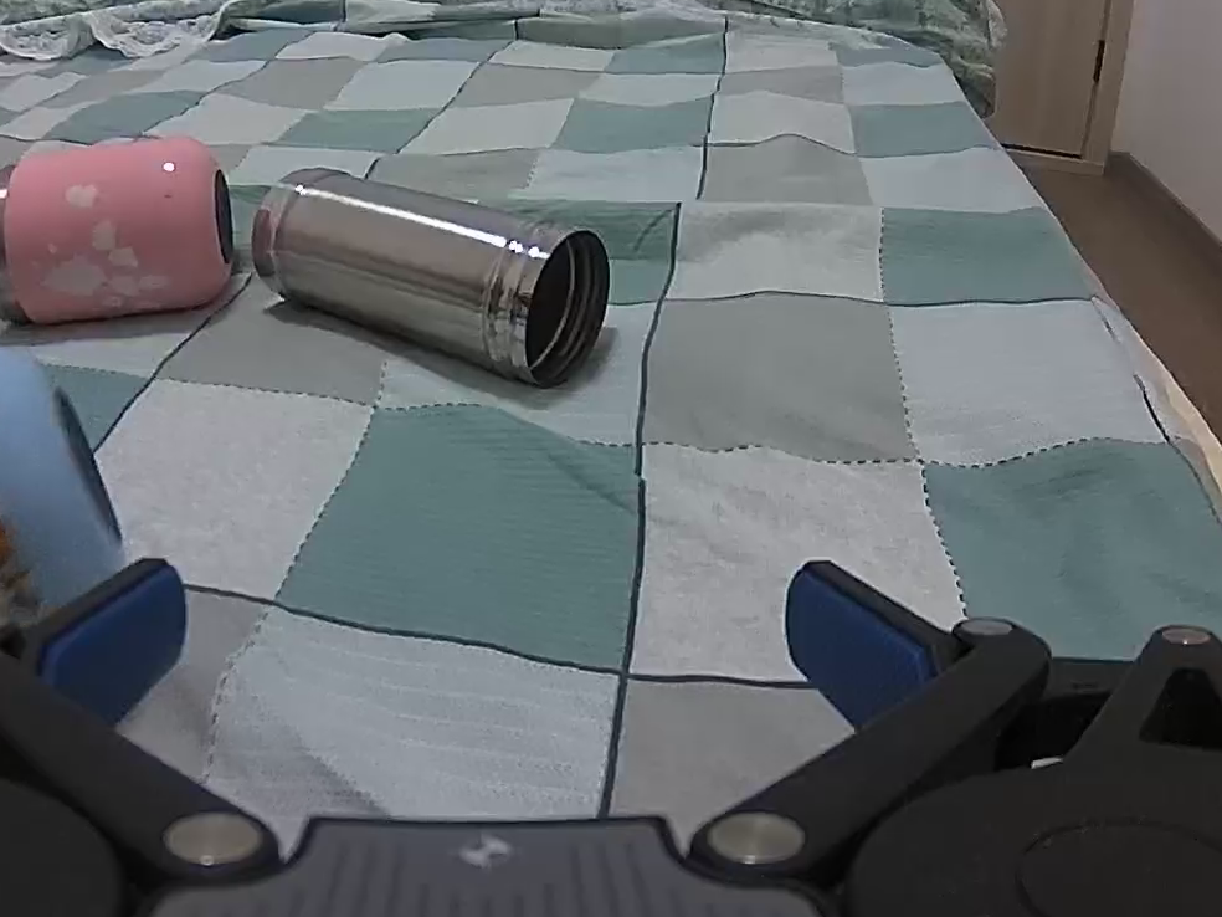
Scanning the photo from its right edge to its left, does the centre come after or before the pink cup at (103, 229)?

before

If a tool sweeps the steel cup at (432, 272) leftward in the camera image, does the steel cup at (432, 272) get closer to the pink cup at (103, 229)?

yes

